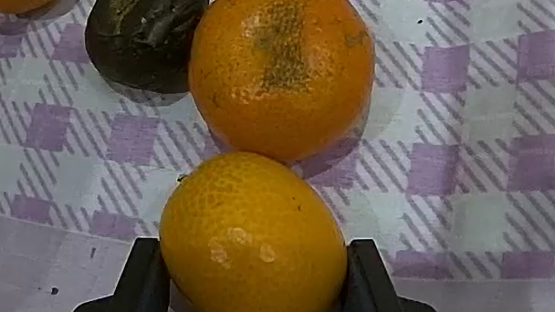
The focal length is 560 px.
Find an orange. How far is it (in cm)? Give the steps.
Location: (253, 246)
Endpoints: (194, 306), (312, 189)
Size in the image = √((312 - 194)² + (306 - 189)²) = 166 px
Actual size ≈ 3.3 cm
Depth = focal length · actual size / size in the image = 560 · 3.3 / 166 = 11.1 cm
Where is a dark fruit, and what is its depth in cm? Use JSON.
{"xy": [146, 12], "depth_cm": 13.2}
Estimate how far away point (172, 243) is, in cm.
10.9
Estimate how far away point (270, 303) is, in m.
0.100
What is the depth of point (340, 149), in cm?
13.7
